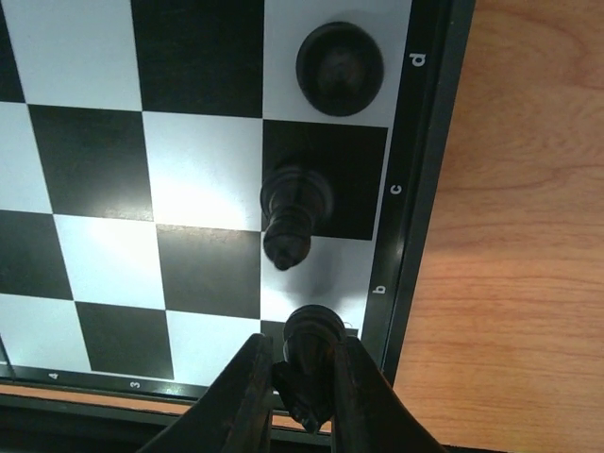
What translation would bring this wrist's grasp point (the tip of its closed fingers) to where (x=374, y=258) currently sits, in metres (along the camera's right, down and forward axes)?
(0.020, -0.024, 0.012)

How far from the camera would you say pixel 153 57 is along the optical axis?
9.0 centimetres

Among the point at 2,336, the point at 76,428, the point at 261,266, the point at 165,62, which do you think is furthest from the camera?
the point at 76,428

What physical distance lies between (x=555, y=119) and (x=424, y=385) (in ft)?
0.35

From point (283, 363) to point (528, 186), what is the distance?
0.09m

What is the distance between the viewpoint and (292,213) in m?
0.08

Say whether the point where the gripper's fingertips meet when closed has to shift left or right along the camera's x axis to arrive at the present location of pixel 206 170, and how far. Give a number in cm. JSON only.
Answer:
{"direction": "left", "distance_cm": 2.7}

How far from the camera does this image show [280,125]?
0.308 feet

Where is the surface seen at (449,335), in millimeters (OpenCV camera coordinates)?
(55, 41, 137)

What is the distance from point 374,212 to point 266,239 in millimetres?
40

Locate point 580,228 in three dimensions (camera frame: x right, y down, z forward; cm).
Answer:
(8.9, 0.1, 11.7)

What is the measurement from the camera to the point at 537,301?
129mm

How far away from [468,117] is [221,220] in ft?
0.25

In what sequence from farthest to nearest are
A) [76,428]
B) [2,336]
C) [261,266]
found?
[76,428] > [2,336] > [261,266]

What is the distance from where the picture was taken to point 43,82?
3.70 inches

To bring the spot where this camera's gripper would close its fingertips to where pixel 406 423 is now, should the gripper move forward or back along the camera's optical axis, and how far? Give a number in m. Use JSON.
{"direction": "back", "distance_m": 0.041}

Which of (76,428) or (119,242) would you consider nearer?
(119,242)

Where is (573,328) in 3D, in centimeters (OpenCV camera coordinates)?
(9.8, 3.7, 13.2)

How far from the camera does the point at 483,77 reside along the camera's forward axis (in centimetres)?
10.2

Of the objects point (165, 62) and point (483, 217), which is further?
point (483, 217)

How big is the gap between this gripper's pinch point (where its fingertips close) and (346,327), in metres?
0.03

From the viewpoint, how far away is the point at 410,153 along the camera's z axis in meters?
0.10

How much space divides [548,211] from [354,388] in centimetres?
9.2

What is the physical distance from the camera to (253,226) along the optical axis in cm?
10.6

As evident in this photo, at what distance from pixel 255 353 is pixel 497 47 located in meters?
0.10

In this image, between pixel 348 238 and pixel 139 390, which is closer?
pixel 348 238

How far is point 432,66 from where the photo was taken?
3.40 inches
